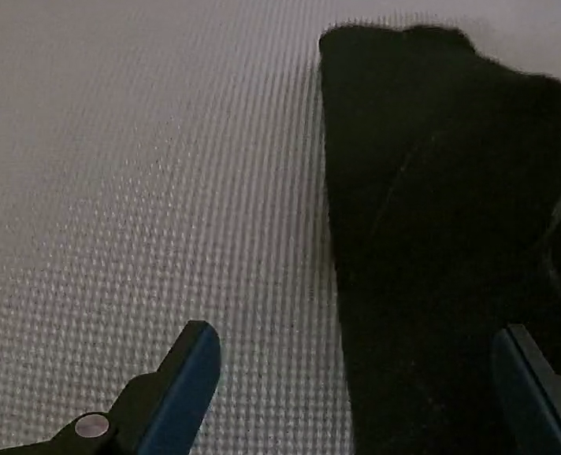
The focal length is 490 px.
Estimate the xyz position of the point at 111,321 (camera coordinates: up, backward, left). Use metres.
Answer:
(-0.030, -0.145, 0.054)

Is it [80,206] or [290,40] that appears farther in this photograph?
[290,40]

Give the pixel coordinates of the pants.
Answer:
[525, 298]

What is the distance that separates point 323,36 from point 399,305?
4.47 inches

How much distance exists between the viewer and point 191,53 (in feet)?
0.619

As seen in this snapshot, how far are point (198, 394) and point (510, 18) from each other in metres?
0.279

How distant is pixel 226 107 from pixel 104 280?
80 millimetres

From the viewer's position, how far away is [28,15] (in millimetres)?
177

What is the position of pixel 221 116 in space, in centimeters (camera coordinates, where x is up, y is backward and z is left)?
(4.2, -18.1, 2.3)

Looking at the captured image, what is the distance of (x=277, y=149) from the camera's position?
0.181 meters

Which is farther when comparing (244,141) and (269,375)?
(244,141)

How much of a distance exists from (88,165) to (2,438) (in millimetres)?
96

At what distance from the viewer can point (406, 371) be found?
5.80 inches

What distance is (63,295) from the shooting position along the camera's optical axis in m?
0.144

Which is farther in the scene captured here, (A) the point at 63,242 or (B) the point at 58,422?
(A) the point at 63,242

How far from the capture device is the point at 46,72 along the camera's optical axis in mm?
170

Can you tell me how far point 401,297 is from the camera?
0.156m

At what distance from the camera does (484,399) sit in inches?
5.50
